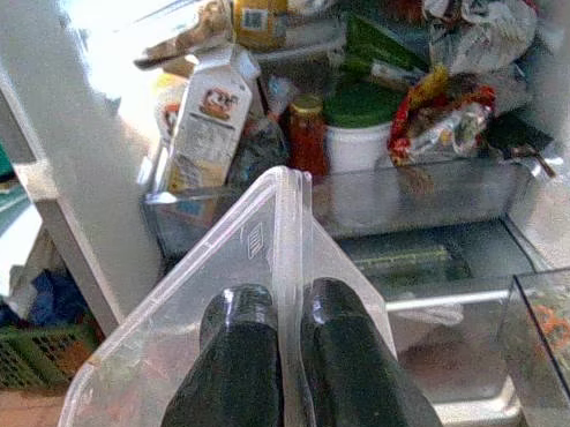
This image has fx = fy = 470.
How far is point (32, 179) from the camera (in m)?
0.400
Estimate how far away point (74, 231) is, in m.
0.440
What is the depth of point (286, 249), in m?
0.102
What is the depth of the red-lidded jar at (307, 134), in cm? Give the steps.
Physical size ≈ 4.1 cm
Edge pixels: (289, 136), (324, 134)
Size in pixels = √((324 − 289)² + (136 − 134)²) = 35 px
Distance = focal length × physical size ÷ size in pixels = 470 × 4.1 ÷ 35 = 55.1 cm
